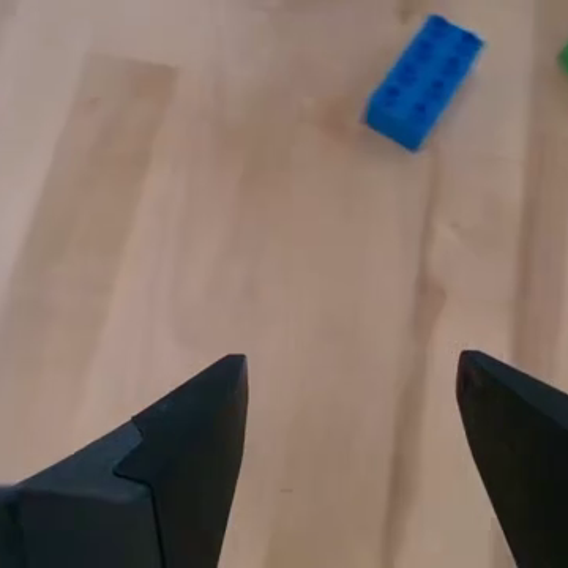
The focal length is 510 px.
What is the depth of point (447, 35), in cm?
25.2
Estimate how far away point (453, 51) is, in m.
0.25
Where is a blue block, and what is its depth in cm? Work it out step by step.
Pixel: (412, 97)
Edges: (396, 63), (450, 99)
Size in the image = √((450 - 396)² + (99 - 63)²) = 65 px
Actual size ≈ 3.2 cm
Distance from the camera = focal length × actual size / size in the image = 510 × 3.2 / 65 = 25.1 cm
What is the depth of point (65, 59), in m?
0.26
